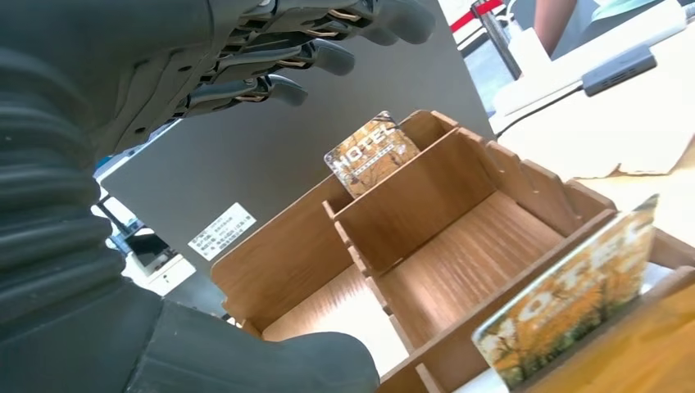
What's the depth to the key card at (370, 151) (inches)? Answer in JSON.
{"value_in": 9.2}

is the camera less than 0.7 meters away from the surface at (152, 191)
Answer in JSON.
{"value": true}

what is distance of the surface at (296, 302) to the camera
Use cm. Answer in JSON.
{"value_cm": 25.2}

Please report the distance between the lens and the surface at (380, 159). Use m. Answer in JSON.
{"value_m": 0.234}

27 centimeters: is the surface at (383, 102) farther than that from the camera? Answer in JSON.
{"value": true}

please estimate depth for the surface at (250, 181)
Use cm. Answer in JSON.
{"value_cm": 34.2}

